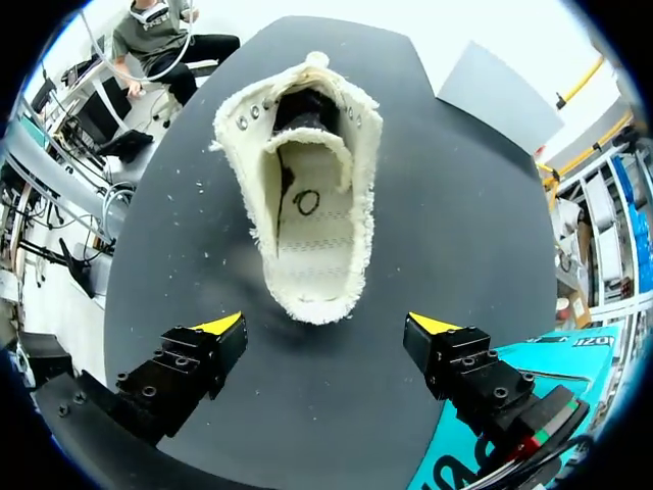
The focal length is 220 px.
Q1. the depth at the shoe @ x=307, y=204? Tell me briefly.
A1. Maybe 181 millimetres.

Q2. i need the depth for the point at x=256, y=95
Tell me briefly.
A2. Roughly 115 millimetres.

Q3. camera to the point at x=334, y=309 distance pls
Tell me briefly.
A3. Roughly 130 millimetres.

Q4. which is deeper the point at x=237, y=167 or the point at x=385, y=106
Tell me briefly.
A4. Farther: the point at x=385, y=106

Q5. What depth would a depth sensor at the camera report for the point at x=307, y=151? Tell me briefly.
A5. Approximately 184 millimetres.

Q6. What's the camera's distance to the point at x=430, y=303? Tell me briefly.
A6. 183 millimetres, roughly.

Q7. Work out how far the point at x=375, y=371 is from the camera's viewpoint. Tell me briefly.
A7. Maybe 161 millimetres.

